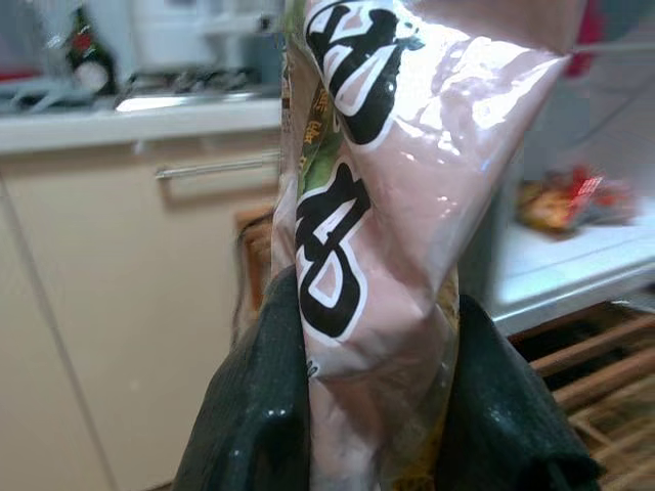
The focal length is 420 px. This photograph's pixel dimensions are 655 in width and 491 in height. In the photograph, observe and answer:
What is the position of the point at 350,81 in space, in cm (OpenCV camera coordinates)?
(0.3, -2.5, 6.2)

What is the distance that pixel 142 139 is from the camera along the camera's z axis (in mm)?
592

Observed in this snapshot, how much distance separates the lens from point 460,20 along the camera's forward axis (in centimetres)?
6.1

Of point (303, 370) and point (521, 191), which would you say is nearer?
point (303, 370)

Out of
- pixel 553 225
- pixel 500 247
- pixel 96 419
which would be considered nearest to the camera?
pixel 500 247

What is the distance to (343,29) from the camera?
0.07 m

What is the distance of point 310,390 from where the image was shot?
62 millimetres

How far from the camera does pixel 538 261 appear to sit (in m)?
0.40

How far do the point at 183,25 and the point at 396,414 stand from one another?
3.152ft

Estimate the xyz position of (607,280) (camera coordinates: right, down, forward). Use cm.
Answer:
(26.0, 3.2, 38.5)

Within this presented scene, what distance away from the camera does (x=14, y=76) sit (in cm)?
81.9

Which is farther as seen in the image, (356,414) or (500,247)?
(500,247)

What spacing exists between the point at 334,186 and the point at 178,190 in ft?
2.04

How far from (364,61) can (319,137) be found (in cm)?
2.4

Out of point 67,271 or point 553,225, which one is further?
point 67,271

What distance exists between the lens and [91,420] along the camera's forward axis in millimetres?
764

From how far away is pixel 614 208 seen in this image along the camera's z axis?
464 mm

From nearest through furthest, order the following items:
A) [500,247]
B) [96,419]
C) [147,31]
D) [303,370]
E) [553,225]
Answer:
[303,370], [500,247], [553,225], [96,419], [147,31]

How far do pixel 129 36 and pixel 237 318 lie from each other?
69.6 centimetres

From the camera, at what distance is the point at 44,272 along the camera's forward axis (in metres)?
0.62

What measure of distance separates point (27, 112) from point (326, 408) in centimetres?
66.1

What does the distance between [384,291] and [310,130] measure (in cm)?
4.5

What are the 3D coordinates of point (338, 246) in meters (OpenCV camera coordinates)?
(0.001, 0.000, 0.066)
